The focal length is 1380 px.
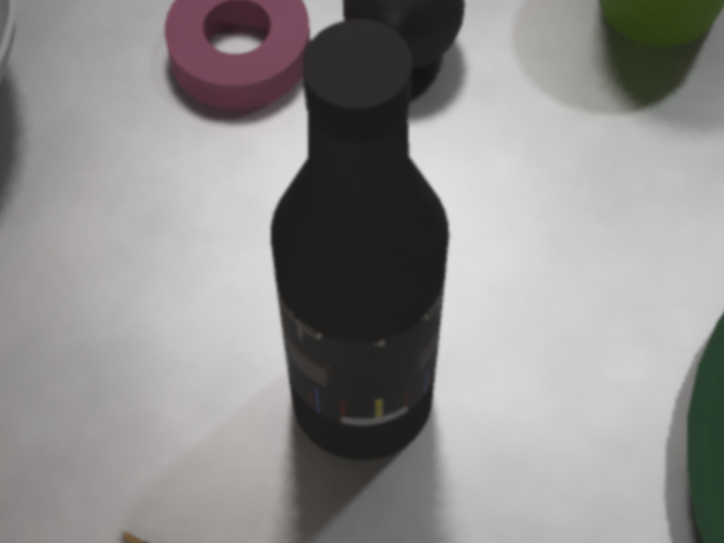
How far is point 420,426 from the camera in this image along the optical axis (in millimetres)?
567

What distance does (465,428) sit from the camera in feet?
1.887

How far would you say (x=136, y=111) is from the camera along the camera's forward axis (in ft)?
2.136

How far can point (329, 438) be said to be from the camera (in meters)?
0.555

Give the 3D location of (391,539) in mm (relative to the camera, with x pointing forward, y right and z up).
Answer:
(553, 12, -107)

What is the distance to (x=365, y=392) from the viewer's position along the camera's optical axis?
505 millimetres

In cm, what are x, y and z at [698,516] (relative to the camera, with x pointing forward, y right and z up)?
(53.9, 13.0, -9.5)

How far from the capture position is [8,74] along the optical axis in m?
0.662

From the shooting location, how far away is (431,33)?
2.041 feet

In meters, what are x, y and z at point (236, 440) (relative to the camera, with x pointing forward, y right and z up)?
(0.573, -0.052, -0.070)

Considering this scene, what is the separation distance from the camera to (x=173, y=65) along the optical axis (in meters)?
0.650

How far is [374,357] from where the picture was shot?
478 millimetres
